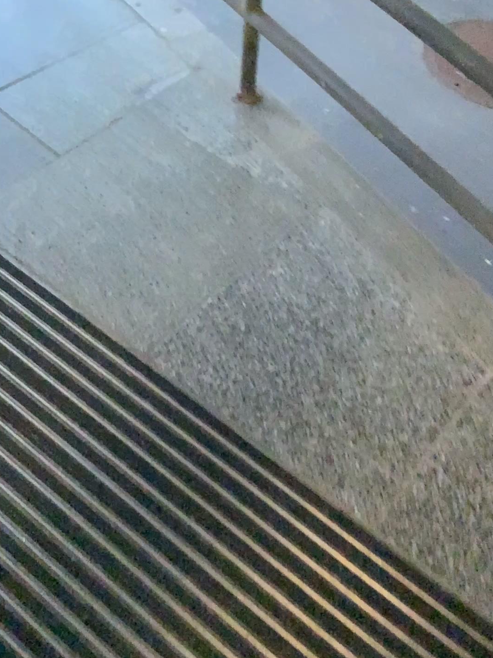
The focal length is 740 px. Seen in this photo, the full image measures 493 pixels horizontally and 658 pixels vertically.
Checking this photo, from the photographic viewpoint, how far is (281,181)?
1.76 m

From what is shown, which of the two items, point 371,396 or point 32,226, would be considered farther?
point 32,226

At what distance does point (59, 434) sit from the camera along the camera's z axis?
4.34 feet

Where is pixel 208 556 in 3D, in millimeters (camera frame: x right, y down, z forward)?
(-61, 370, 1204)

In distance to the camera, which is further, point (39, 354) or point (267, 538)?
point (39, 354)

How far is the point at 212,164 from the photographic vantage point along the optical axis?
1782mm

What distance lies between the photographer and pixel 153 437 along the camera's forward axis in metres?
1.33

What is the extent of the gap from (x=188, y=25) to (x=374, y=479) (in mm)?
1472

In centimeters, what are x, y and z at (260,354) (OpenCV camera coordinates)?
(3, 5, 145)

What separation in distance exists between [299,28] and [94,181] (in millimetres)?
2546

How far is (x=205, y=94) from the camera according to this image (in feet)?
6.38

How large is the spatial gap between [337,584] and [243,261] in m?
0.71

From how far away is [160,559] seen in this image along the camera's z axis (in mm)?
1196

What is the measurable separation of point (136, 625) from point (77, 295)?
665 mm

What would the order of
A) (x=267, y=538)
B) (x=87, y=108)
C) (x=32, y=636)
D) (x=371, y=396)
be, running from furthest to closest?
1. (x=87, y=108)
2. (x=371, y=396)
3. (x=267, y=538)
4. (x=32, y=636)

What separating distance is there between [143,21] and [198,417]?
130 centimetres

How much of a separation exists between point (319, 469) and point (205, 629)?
34cm

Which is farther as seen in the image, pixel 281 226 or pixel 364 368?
pixel 281 226

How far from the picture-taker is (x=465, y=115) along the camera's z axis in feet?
11.5

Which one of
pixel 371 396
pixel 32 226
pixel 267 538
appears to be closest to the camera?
pixel 267 538

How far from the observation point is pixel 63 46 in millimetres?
2031

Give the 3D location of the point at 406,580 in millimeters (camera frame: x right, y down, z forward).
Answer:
(261, 410, 1195)

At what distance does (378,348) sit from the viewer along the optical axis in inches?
58.1
